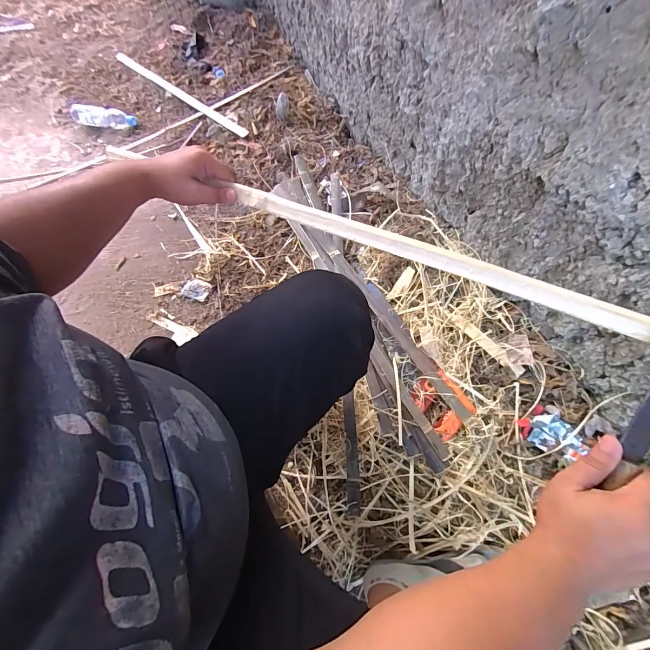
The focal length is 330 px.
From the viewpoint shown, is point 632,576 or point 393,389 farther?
point 393,389

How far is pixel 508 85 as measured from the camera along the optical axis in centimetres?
55.7

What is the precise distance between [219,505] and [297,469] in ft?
1.540

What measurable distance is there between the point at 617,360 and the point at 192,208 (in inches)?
47.81

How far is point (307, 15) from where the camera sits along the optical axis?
43.45 inches

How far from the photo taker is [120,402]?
257mm

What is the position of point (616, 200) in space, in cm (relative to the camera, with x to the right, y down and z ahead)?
(42.2, -18.0, 46.8)

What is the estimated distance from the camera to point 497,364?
2.345 ft

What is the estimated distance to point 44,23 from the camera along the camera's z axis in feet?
5.611

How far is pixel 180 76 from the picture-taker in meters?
1.367

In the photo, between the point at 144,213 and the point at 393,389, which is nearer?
the point at 393,389

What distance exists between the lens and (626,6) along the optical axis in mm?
377

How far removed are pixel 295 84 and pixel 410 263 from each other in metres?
0.918

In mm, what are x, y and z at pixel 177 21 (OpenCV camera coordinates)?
(-646, -1331, 1450)

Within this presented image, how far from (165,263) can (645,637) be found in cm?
131.0

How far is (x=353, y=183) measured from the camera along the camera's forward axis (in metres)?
1.034

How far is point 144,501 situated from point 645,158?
2.242 ft

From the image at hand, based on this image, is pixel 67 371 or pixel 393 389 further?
pixel 393 389

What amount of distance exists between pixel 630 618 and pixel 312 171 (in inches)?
48.67

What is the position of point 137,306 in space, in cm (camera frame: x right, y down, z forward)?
(-54.8, -5.4, 97.1)

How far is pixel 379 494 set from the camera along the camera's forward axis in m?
0.683

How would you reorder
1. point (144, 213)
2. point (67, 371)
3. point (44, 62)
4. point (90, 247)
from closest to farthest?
1. point (67, 371)
2. point (90, 247)
3. point (144, 213)
4. point (44, 62)

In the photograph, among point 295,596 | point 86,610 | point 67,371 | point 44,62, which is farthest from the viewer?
point 44,62
